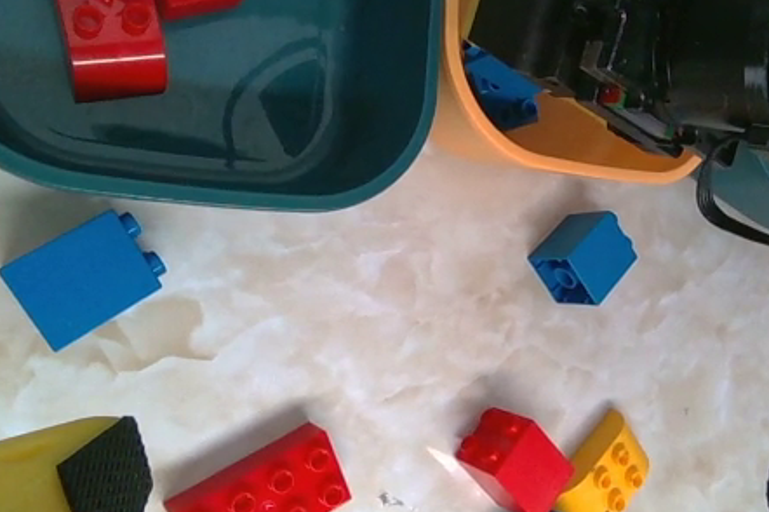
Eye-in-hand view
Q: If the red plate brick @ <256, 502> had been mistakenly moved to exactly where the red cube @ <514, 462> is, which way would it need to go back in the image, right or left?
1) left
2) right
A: 1
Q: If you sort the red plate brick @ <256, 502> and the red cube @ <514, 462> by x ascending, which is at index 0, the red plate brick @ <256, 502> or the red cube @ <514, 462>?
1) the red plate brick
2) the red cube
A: 1
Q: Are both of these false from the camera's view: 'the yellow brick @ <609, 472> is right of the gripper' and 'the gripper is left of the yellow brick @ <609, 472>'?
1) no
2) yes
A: 1
